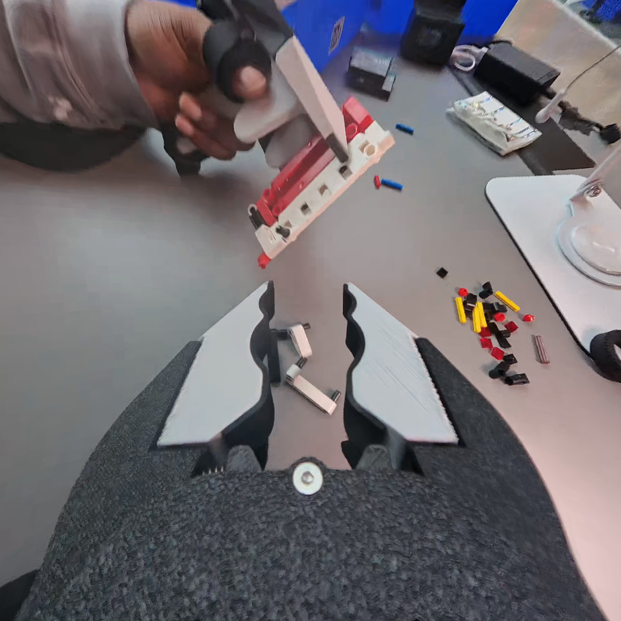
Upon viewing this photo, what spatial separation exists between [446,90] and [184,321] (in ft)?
1.59

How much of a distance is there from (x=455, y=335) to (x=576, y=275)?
0.16m

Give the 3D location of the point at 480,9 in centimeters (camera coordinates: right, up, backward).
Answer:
(29.0, 51.3, -44.5)

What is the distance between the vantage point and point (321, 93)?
145mm

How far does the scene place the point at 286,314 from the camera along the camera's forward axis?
0.676 ft

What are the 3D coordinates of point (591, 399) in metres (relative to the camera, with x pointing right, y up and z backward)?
(0.223, -0.071, -0.207)

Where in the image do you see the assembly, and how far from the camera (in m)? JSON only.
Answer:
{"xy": [312, 191], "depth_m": 0.163}

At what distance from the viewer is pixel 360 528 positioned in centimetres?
4.5

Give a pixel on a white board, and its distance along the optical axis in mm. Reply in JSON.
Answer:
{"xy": [537, 228], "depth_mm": 279}

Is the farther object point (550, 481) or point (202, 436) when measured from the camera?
point (550, 481)

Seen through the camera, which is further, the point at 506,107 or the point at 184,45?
the point at 506,107

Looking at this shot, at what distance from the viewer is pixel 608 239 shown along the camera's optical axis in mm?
274

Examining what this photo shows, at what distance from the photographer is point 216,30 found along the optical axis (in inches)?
5.84

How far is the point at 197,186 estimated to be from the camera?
24.8 cm

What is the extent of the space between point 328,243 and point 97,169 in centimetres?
22.4

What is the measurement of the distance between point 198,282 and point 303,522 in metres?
0.19

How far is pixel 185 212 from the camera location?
0.769 ft

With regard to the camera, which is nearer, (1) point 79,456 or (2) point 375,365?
(2) point 375,365

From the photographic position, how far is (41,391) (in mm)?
163
